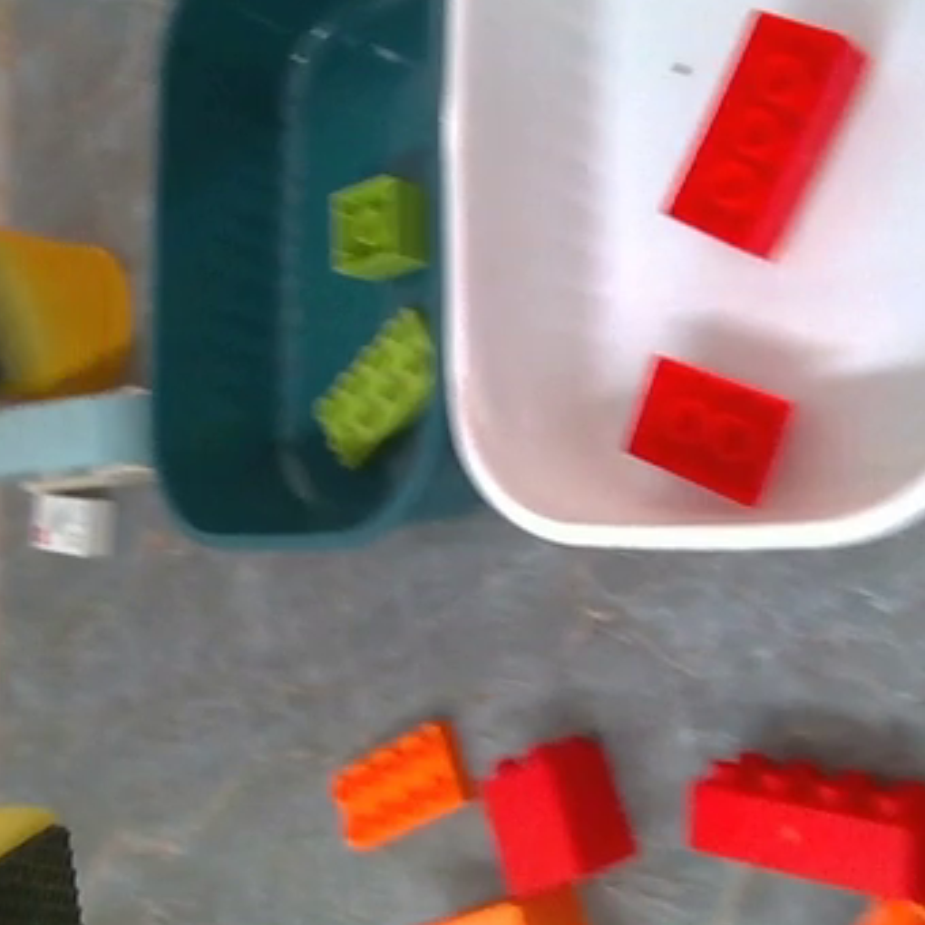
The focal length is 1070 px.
Q1. Taking x as the pixel column, increasing rightward, which object would argmin over x return: the red plastic brick at (787,96) or the green brick at (376,213)?
A: the green brick B: the red plastic brick
A1. A: the green brick

Q2. Suppose the orange brick at (412,779) gets towed away from the red plastic brick at (787,96). Which side of the orange brick at (412,779) is at the front, left or right?
A: left B: right
A2. A: left

